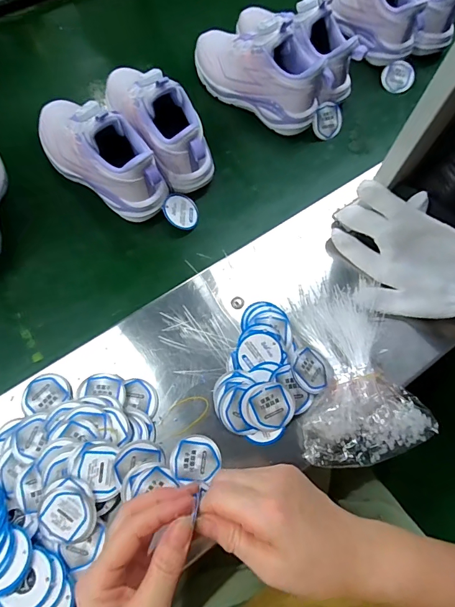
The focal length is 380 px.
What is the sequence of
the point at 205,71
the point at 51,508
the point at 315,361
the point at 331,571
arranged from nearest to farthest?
the point at 331,571, the point at 51,508, the point at 315,361, the point at 205,71

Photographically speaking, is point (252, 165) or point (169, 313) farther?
point (252, 165)

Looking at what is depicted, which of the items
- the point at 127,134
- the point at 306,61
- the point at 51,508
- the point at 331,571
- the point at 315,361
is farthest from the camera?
the point at 306,61

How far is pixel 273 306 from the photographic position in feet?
1.393

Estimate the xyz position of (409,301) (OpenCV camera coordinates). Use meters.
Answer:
(0.206, -0.002, 0.430)

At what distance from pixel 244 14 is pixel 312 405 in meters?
0.594

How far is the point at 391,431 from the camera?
14.61 inches

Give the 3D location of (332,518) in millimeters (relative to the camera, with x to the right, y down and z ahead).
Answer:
(70, 142, 252)

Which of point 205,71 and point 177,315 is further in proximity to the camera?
point 205,71

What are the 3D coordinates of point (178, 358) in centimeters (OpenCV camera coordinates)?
(-5.3, 5.9, 41.1)

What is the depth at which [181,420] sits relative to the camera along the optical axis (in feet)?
1.280

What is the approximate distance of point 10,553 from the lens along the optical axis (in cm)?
32.9

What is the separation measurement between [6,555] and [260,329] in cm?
30.7

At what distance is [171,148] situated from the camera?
45.0 cm

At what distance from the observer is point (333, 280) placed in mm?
454

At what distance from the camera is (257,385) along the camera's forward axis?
1.245 ft

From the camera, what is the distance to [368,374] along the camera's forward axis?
0.384 meters

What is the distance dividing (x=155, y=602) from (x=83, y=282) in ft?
1.119

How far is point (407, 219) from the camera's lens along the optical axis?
1.363 ft

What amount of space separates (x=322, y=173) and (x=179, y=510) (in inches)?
18.20

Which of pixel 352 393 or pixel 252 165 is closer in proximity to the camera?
pixel 352 393

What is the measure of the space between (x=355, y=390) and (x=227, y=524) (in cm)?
18.9

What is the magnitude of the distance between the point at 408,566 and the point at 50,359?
15.08 inches
